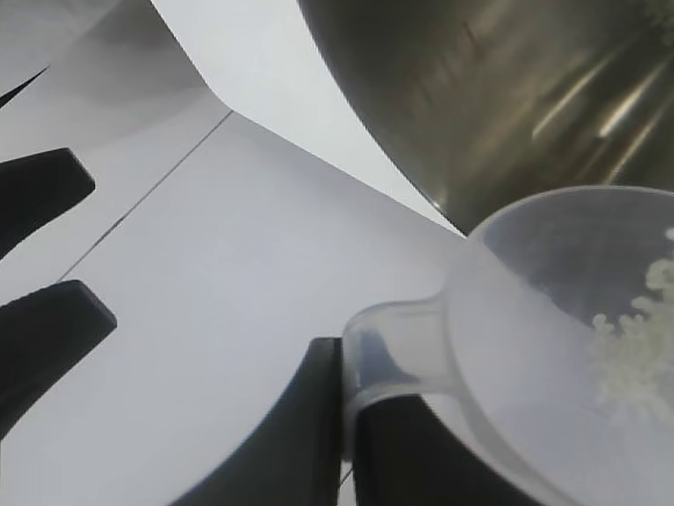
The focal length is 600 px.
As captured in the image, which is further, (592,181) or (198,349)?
(198,349)

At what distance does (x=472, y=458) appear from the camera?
0.078 m

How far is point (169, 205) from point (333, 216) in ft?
0.610

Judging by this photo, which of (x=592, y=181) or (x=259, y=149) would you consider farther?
(x=259, y=149)

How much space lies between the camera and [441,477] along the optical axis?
72 mm

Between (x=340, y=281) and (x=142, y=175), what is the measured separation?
272mm

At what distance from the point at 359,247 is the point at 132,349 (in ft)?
0.783

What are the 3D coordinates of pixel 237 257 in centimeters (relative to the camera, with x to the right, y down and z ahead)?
(-10.1, 0.4, 60.9)

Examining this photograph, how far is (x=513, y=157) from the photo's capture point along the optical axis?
208 millimetres

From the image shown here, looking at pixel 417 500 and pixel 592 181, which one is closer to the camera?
pixel 417 500

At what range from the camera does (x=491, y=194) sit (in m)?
0.208

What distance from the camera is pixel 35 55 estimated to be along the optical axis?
0.727m

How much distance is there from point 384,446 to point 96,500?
526 mm

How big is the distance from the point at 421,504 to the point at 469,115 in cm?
16.3

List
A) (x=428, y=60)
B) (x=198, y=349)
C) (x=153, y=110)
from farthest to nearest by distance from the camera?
(x=153, y=110) → (x=198, y=349) → (x=428, y=60)

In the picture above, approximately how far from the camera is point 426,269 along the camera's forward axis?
21.60 inches

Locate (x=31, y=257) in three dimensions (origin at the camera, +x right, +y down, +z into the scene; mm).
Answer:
(-329, 4, 661)

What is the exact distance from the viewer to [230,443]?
519mm

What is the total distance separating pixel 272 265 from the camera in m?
0.595

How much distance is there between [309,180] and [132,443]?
0.302 metres

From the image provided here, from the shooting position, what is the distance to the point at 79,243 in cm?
65.5

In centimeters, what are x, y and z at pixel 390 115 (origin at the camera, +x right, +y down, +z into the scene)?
(1.8, -4.6, 19.8)

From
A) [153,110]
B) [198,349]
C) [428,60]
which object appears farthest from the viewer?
[153,110]
